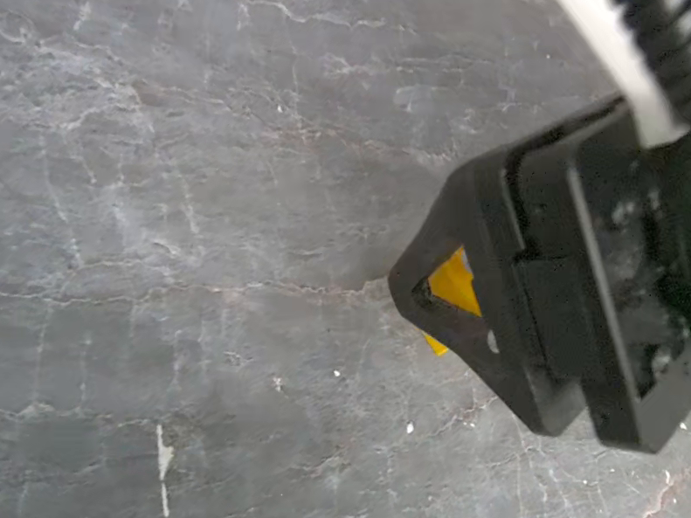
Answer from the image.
- Ranking the point at (269, 348) and the point at (528, 415) by distance from the camera, which comes out farther?
- The point at (269, 348) is deeper.
- What's the as-the-crow-flies distance from the point at (563, 295) to the point at (569, 195)?
- About 0.021m.
- Compute the norm of the vector from the point at (528, 415) to the point at (74, 37).
- Roughly 0.194m.
- Please compare the point at (569, 195) and the point at (304, 232) and say which is nearer to the camera.
- It's the point at (569, 195).
